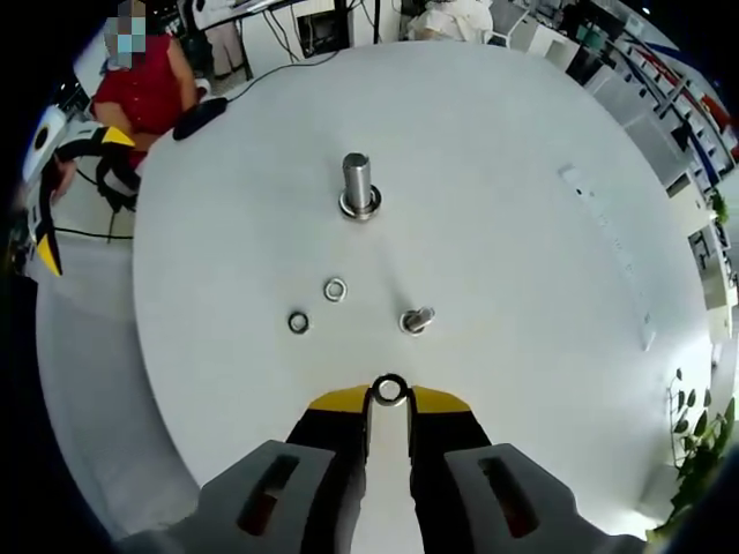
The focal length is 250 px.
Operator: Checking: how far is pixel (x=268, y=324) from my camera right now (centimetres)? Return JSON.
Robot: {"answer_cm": 19.1}
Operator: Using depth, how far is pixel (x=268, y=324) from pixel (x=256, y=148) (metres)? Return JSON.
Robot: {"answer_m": 0.217}
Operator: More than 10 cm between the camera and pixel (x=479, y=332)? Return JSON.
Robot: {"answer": true}
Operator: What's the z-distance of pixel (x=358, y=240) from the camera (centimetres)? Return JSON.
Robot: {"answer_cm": 21.1}
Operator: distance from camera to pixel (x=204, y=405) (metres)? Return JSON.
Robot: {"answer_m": 0.169}
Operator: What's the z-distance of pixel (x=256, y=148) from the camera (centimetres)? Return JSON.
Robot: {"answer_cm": 24.4}
